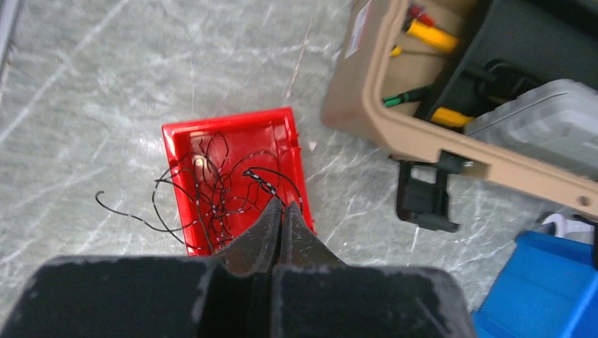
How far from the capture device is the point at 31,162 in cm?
31.0

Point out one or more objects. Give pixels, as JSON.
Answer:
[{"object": "small red bin", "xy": [233, 134]}]

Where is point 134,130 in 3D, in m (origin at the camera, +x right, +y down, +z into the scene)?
(-0.179, -0.044, 0.331)

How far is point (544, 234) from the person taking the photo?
1.445 feet

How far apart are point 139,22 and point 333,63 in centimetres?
22.4

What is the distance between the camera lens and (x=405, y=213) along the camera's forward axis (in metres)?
0.249

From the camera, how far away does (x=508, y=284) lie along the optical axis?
1.446ft

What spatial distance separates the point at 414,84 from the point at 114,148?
14.53 inches

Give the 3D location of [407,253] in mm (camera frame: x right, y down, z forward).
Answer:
(151, 115, 421)

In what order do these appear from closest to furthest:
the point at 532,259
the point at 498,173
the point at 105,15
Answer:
the point at 498,173 → the point at 105,15 → the point at 532,259

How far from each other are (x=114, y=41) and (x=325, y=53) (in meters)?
0.236

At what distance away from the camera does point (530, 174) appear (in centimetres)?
24.4

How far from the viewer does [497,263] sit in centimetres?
45.9

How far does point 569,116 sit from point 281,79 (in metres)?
0.291

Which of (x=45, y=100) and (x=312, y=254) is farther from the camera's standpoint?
(x=45, y=100)

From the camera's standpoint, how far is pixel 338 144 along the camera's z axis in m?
0.387

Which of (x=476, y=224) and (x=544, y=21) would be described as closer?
(x=544, y=21)

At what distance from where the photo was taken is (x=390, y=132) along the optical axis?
21.2 cm
